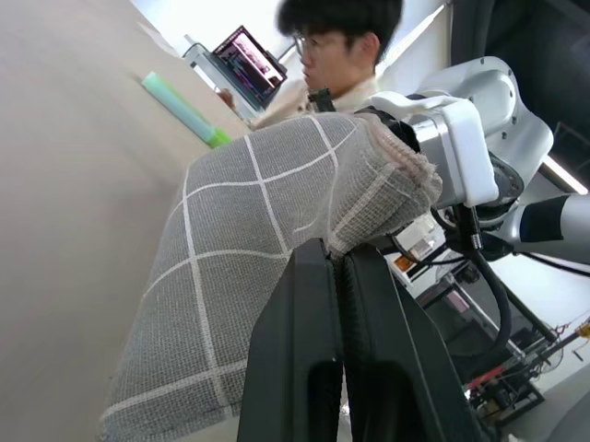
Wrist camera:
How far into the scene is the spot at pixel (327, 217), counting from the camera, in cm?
8.8 centimeters.
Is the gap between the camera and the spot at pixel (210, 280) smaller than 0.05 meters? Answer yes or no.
No.
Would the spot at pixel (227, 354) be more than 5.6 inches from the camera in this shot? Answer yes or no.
No.
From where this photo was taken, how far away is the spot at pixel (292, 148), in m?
0.160 meters.
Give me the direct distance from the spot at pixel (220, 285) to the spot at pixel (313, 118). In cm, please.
9.6 centimeters.
